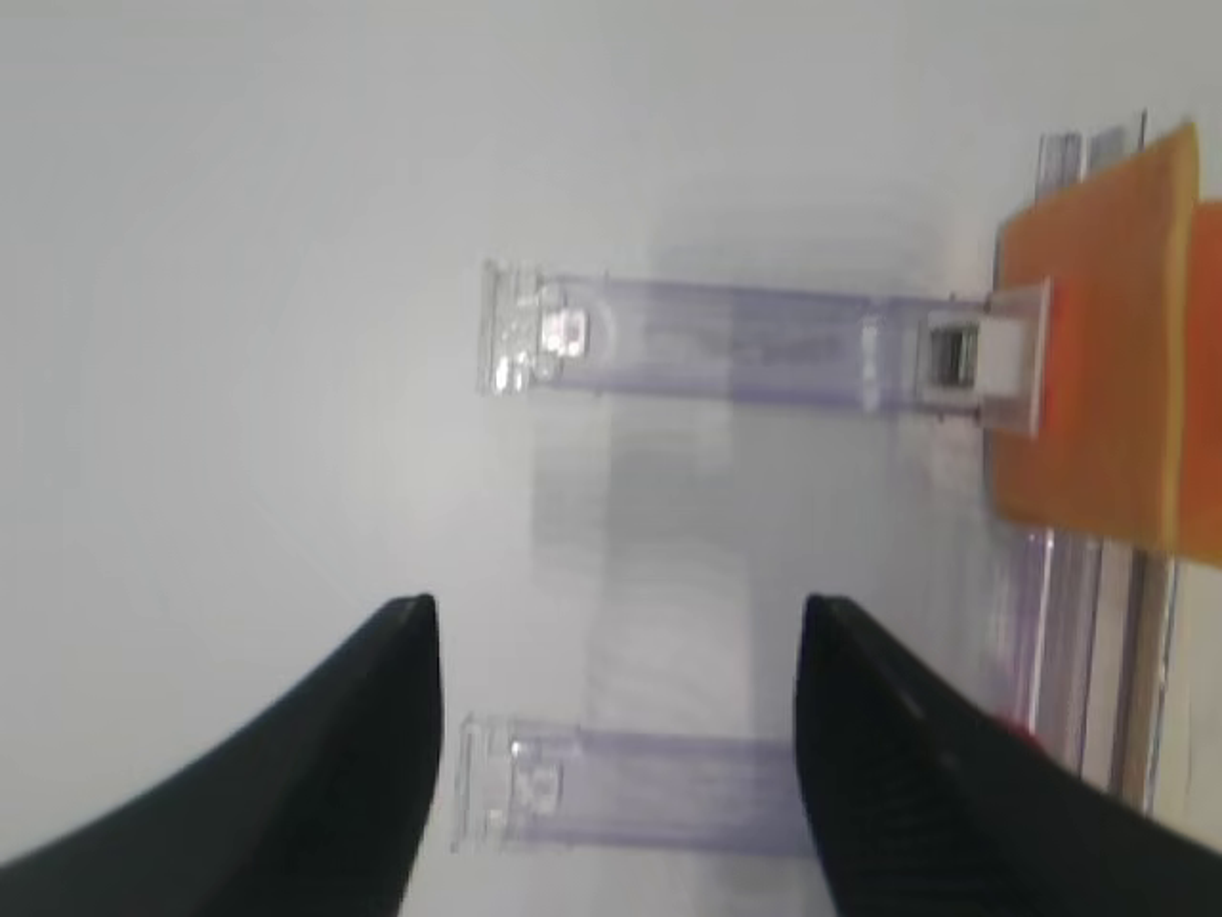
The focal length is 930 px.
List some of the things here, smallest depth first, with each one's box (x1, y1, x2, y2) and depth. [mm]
- orange box: [989, 126, 1199, 552]; 216 mm
- clear plastic tube: [479, 262, 983, 415]; 288 mm
- clear plastic tube: [1010, 113, 1146, 774]; 290 mm
- clear plastic tube: [454, 716, 813, 856]; 294 mm

